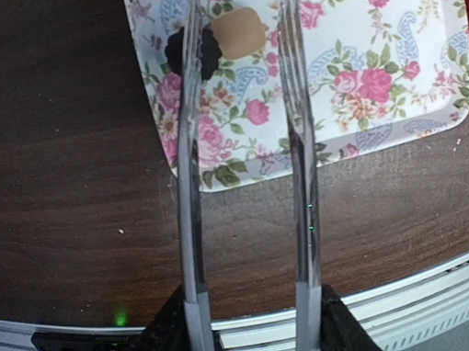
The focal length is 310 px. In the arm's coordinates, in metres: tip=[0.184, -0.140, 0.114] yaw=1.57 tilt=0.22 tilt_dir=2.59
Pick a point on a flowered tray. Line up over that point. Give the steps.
Flowered tray: pixel (384, 19)
Going straight down, the gripper lands at: (235, 193)
Error right in the picture ≈ 0.096 m
Error up in the picture ≈ 0.107 m
Picture right, in the arm's axes = (cos(yaw), sin(yaw)) = (cos(1.57), sin(1.57)) = (0.001, 1.000)
Picture up, in the arm's axes = (-sin(yaw), cos(yaw)) = (-1.000, 0.001)
Move = error right × picture right + error up × picture up = 0.096 × (0.001, 1.000) + 0.107 × (-1.000, 0.001) = (-0.107, 0.096) m
Goal = tip + move = (0.184, -0.140) + (-0.107, 0.096) = (0.077, -0.044) m
Length of the move = √((-0.107)² + 0.096²) = 0.144 m
Lined up before moving (within 0.02 m)? 0.144 ≥ 0.02, so no
